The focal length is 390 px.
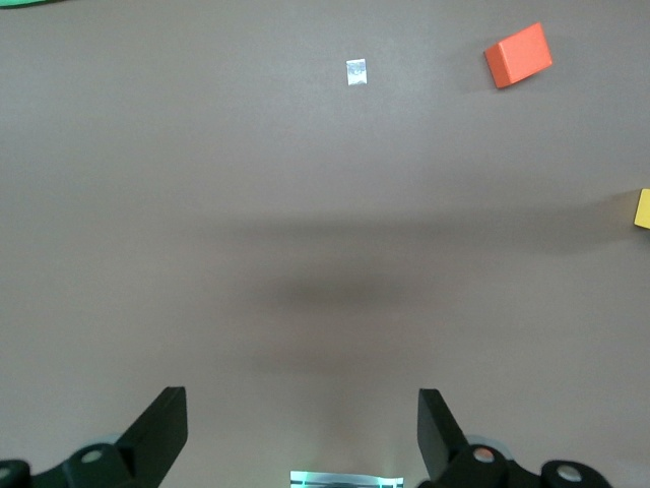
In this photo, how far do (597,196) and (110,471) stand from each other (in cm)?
61.3

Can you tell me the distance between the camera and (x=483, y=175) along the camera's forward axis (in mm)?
527

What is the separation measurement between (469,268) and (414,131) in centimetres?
21.0

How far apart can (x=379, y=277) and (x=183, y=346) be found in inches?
13.15

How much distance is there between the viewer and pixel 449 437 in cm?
11.5

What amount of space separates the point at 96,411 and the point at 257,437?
0.285 metres

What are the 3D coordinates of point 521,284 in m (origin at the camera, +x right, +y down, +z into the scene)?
(0.281, 0.052, 0.570)

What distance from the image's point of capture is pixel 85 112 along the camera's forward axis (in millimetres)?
530

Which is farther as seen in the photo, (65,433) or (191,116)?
(65,433)

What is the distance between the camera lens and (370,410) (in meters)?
0.650

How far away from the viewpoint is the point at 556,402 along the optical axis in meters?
0.626

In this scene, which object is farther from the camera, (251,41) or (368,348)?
(368,348)

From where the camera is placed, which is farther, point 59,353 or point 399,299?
point 59,353

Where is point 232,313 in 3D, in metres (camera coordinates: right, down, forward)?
(-0.149, 0.101, 0.610)

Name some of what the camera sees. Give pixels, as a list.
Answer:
- yellow cube (642, 207)

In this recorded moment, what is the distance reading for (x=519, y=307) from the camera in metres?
0.581

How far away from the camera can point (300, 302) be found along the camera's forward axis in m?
0.598

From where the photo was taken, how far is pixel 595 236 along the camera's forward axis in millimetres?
544
